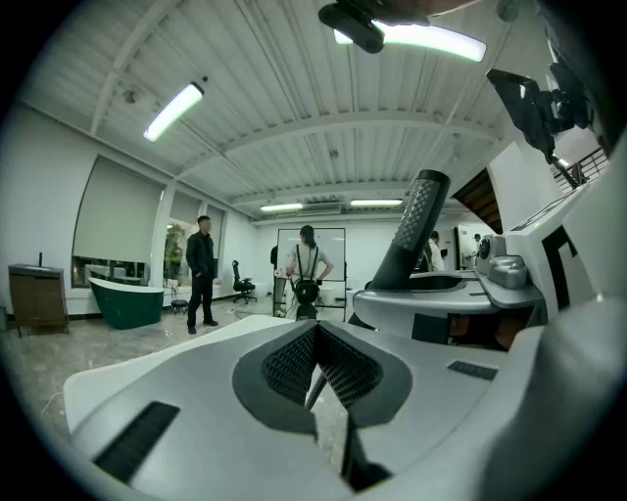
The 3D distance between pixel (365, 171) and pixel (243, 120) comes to 2.2 m.
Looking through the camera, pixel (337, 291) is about 4.1 m away.
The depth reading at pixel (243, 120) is 1.4 m.
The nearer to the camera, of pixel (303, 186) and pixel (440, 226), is pixel (303, 186).
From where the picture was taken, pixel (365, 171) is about 2.5 m away.
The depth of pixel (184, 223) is 2.6 m.
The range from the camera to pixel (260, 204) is 4.1 m.
